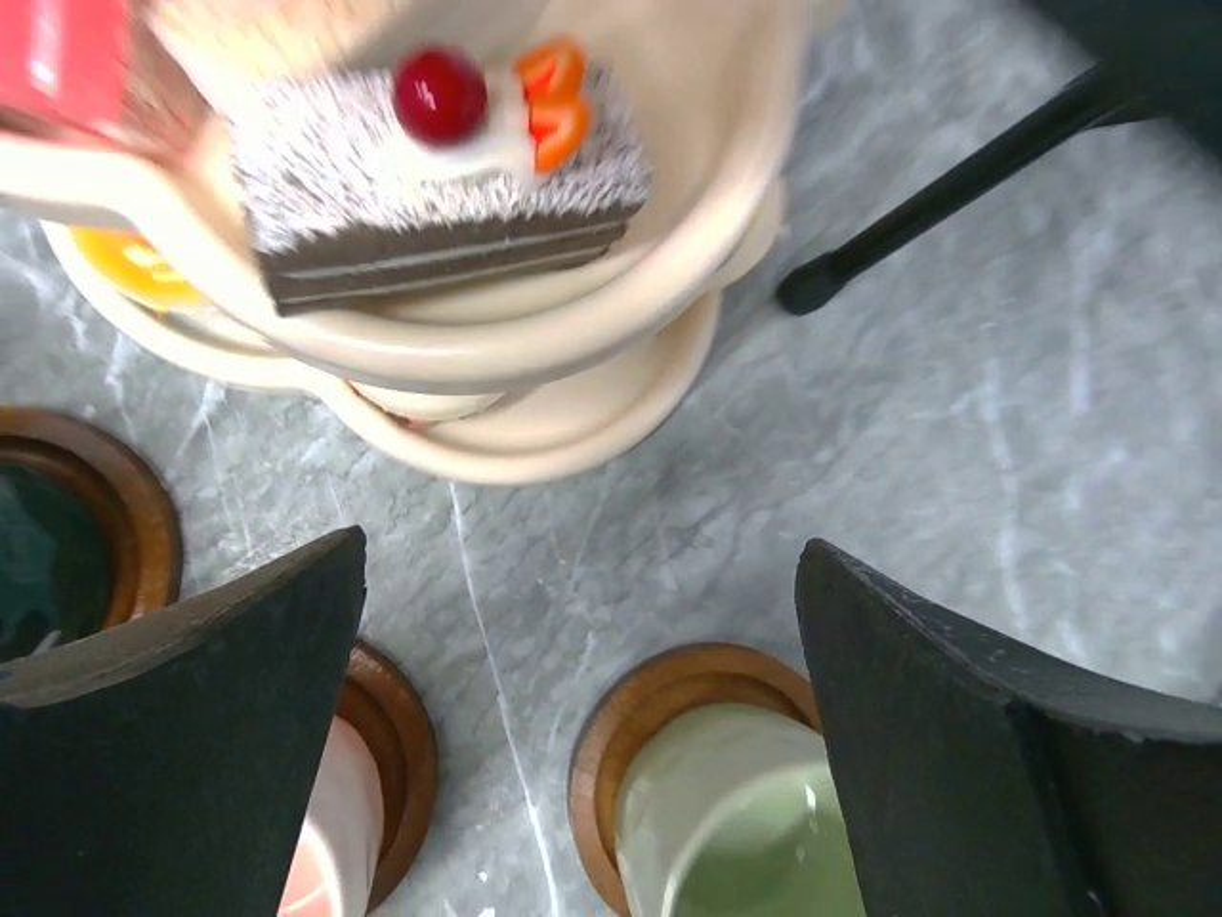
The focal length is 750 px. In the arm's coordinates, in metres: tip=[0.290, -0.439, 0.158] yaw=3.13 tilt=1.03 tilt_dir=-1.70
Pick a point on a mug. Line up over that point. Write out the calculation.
Mug: at (732, 822)
Going straight down, the gripper lands at: (524, 558)
Offset right in the picture ≈ 0.053 m
Offset up in the picture ≈ -0.072 m
Picture right, in the arm's axes = (cos(yaw), sin(yaw)) = (cos(3.13), sin(3.13)) = (-1.000, 0.012)
Picture up, in the arm's axes = (-sin(yaw), cos(yaw)) = (-0.012, -1.000)
Move = offset right × picture right + offset up × picture up = 0.053 × (-1.000, 0.012) + (-0.072) × (-0.012, -1.000) = (-0.052, 0.073) m
New position = tip + move = (0.290, -0.439) + (-0.052, 0.073) = (0.238, -0.366) m
Distance to move = √((-0.052)² + 0.073²) = 0.090 m
Lined up already (within 0.02 m)? 0.090 ≥ 0.02, so no
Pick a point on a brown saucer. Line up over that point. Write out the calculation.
Brown saucer: at (379, 702)
Going straight down, the gripper lands at: (524, 558)
Offset right in the picture ≈ -0.049 m
Offset up in the picture ≈ -0.052 m
Picture right, in the arm's axes = (cos(yaw), sin(yaw)) = (cos(3.13), sin(3.13)) = (-1.000, 0.012)
Picture up, in the arm's axes = (-sin(yaw), cos(yaw)) = (-0.012, -1.000)
Move = offset right × picture right + offset up × picture up = -0.049 × (-1.000, 0.012) + (-0.052) × (-0.012, -1.000) = (0.050, 0.051) m
New position = tip + move = (0.290, -0.439) + (0.050, 0.051) = (0.340, -0.388) m
Distance to move = √(0.050² + 0.051²) = 0.071 m
Lined up already (within 0.02 m)? 0.071 ≥ 0.02, so no
